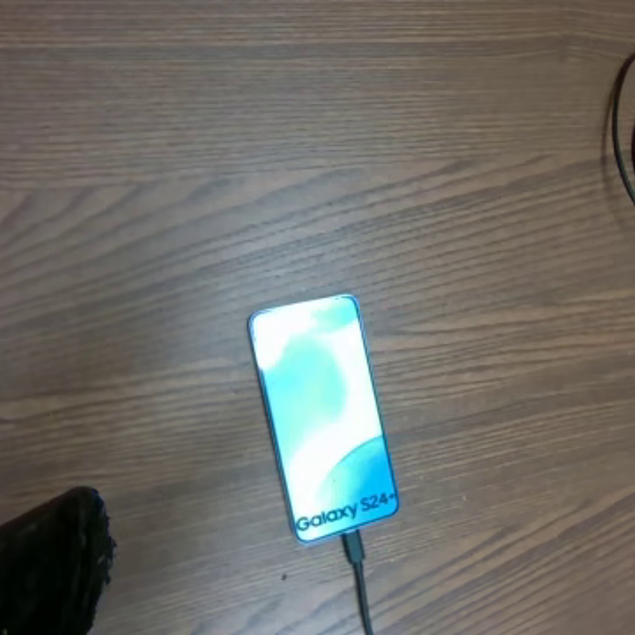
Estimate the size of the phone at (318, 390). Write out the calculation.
Physical size ≈ 15.7 cm
Opposite edges: (300, 303), (348, 530)
Size in the image = √((348 − 300)² + (530 − 303)²) = 232 px
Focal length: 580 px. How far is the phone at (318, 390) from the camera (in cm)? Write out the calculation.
Distance from the camera = focal length × physical size / size in the image = 580 × 15.7 / 232 = 39.2 cm
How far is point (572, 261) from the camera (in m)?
0.47
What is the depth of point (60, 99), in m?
0.35
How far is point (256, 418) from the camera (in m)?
0.38
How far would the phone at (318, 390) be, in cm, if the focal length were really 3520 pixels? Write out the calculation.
Distance from the camera = focal length × physical size / size in the image = 3520 × 15.7 / 232 = 238.2 cm
